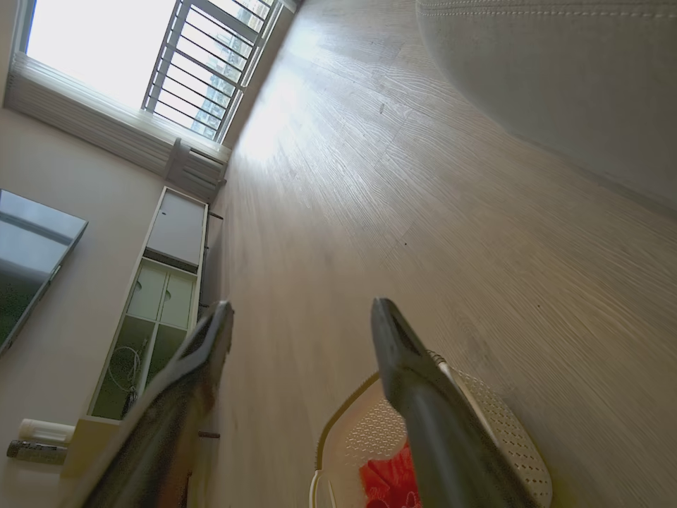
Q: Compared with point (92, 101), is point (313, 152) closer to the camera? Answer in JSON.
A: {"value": true}
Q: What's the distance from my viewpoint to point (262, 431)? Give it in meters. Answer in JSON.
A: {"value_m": 1.09}
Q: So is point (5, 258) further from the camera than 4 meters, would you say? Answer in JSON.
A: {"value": false}
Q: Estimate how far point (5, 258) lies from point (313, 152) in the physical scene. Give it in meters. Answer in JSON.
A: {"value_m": 1.70}
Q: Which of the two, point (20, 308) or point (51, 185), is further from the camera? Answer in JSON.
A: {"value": "point (51, 185)"}
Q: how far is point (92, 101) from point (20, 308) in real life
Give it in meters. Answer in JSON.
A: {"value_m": 2.42}
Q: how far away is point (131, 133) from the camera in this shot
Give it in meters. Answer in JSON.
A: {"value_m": 3.10}
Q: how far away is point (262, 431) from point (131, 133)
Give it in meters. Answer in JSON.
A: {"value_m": 3.14}
